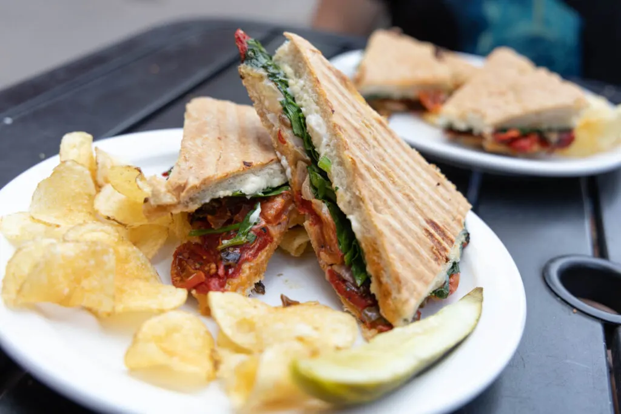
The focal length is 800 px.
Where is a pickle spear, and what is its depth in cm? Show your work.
Position in the image: (388, 356)
Edges: (306, 391), (480, 315)
Span in the image = sqrt((480 - 306)^2 + (391 - 315)^2) = 190 px
Actual span ≈ 6.7 cm
Depth = focal length * actual span / span in the image = 800 * 6.7 / 190 = 28.2 cm
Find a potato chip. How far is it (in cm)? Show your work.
Position in the image: (280, 322)
Edges: (211, 314), (357, 333)
Span in the image = sqrt((357 - 211)^2 + (333 - 314)^2) = 147 px
Actual span ≈ 5.7 cm
Depth = focal length * actual span / span in the image = 800 * 5.7 / 147 = 31.0 cm
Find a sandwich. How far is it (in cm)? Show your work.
Position in the image: (357, 186)
Edges: (242, 32), (427, 298)
Span in the image = sqrt((427 - 242)^2 + (298 - 32)^2) = 324 px
Actual span ≈ 15.3 cm
Depth = focal length * actual span / span in the image = 800 * 15.3 / 324 = 37.8 cm
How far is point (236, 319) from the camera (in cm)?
31.3
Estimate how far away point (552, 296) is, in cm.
39.7
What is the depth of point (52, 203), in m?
0.350
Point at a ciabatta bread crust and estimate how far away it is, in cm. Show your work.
Position in the image: (216, 158)
Edges: (146, 211), (261, 125)
Span in the image = sqrt((261 - 146)^2 + (211 - 125)^2) = 144 px
Actual span ≈ 6.9 cm
Depth = focal length * actual span / span in the image = 800 * 6.9 / 144 = 38.3 cm
